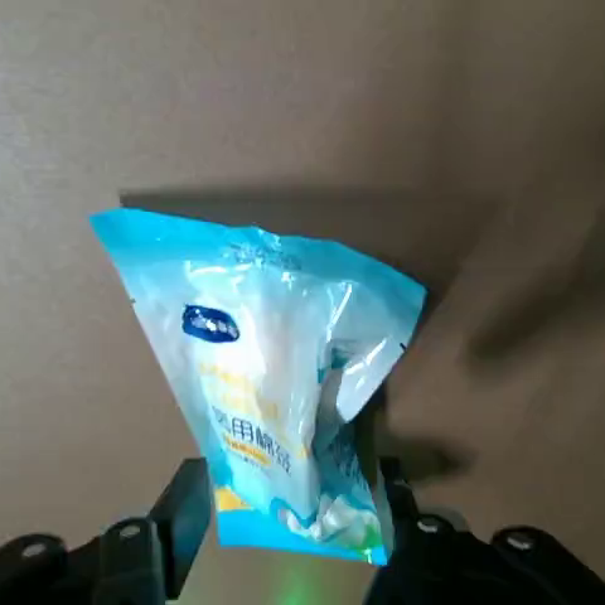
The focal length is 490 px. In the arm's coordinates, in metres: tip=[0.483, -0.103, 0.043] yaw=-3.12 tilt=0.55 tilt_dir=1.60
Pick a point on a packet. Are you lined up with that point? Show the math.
Packet: at (276, 380)
Going straight down, the gripper lands at: (297, 445)
Gap right in the image ≈ -0.007 m
Gap up in the image ≈ 0.020 m
Image right, in the arm's axes = (cos(yaw), sin(yaw)) = (cos(-3.12), sin(-3.12)) = (-1.000, -0.022)
Image up, in the arm's axes = (-sin(yaw), cos(yaw)) = (0.022, -1.000)
Move = gap right · image right + gap up · image up = -0.007 · (-1.000, -0.022) + 0.020 · (0.022, -1.000) = (0.007, -0.020) m
New position = tip + move = (0.483, -0.103) + (0.007, -0.020) = (0.490, -0.123) m
Length of the move = √(0.007² + (-0.020)²) = 0.021 m
Lined up (within 0.02 m)? 0.021 ≥ 0.02, so no
